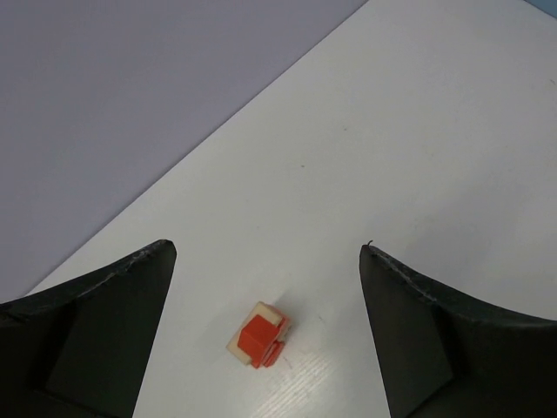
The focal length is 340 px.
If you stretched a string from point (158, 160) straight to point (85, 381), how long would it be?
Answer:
They're about 45.1 centimeters apart.
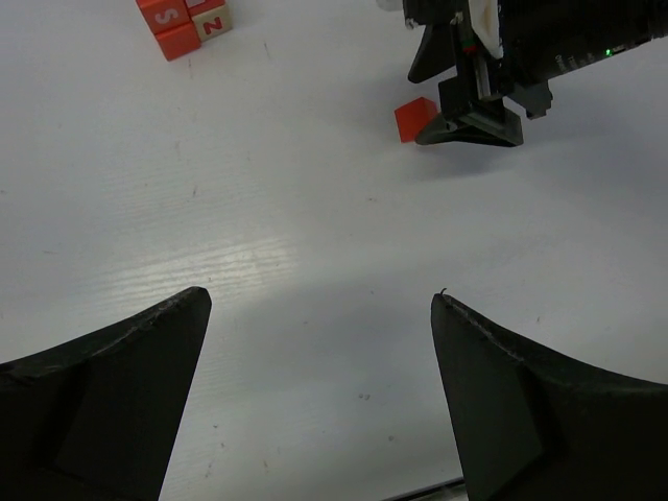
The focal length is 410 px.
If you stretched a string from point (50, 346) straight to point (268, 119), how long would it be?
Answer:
They're about 24.1 centimeters apart.
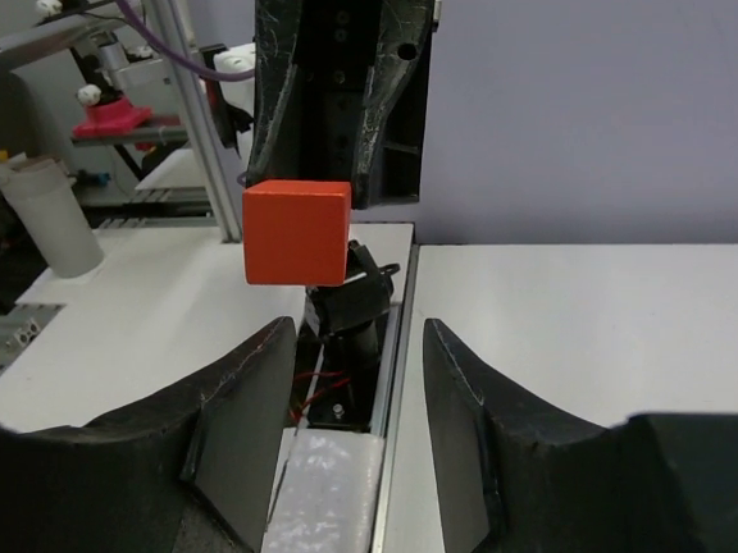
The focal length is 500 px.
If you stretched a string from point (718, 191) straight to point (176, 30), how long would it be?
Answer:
They're about 78.2 centimeters apart.
